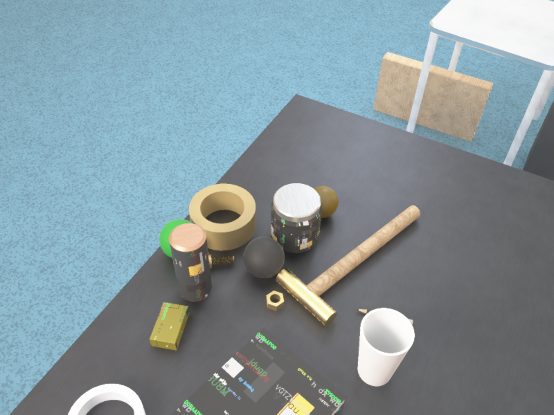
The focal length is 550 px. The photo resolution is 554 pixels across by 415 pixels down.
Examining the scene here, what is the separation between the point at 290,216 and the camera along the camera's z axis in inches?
34.44

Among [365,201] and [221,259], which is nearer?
[221,259]

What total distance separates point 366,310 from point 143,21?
2274mm

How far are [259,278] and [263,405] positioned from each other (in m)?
0.22

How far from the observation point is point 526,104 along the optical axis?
2.31 m

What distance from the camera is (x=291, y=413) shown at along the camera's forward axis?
732 mm

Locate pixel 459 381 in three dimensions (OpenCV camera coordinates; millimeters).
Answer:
(261, 249, 790)

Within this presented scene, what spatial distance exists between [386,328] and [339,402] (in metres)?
0.12

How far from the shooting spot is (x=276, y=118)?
1.19 meters

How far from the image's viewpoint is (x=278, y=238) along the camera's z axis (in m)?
0.92

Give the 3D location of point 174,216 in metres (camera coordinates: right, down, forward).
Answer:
(-0.342, 0.031, 1.839)

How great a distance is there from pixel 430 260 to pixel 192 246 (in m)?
0.41

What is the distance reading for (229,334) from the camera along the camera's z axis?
83.4 centimetres

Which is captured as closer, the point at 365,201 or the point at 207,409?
the point at 207,409

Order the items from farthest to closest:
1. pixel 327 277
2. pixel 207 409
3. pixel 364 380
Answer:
pixel 327 277 → pixel 364 380 → pixel 207 409

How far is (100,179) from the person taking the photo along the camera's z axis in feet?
6.40

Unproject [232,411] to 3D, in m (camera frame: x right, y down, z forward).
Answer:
(-0.059, 0.271, 0.731)

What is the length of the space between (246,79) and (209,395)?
182.7 centimetres

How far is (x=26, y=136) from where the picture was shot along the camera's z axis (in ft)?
6.89

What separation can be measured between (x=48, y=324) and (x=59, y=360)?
32.64 inches

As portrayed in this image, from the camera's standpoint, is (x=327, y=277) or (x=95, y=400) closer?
(x=95, y=400)

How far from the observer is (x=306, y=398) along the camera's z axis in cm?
74.6

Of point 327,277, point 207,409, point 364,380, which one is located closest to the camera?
point 207,409
